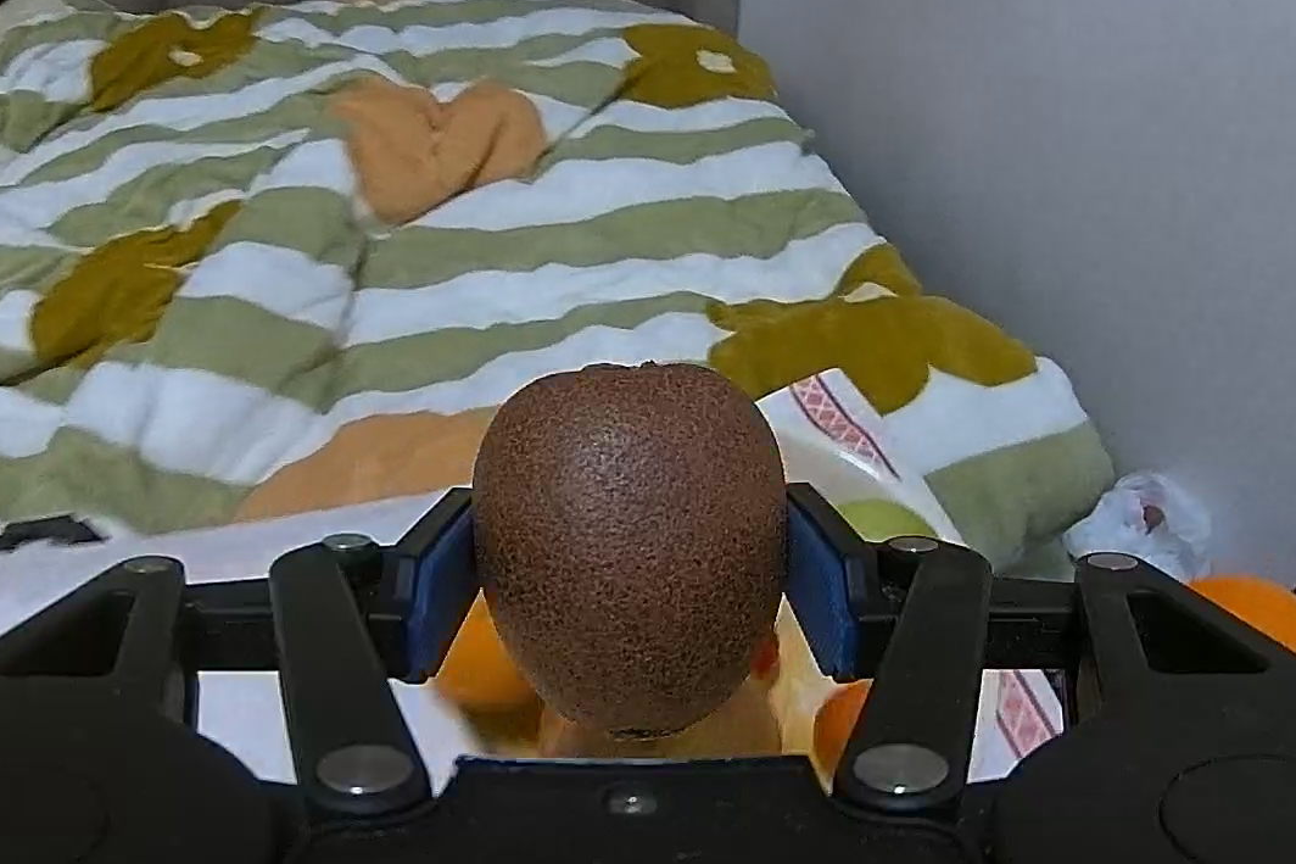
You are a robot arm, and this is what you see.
In pixel coordinates where y counts downward from the top row, which of the brown kiwi or the orange at [481, 675] has the larger y value?

the orange

For a time-of-flight sensor at the lens, would the brown kiwi or the orange at [481, 675] return its echo later? Answer the orange at [481, 675] or the brown kiwi.

the orange

Sorting items by how far they are from the camera, farthest first, does the orange at [481, 675] come after the brown kiwi?

no

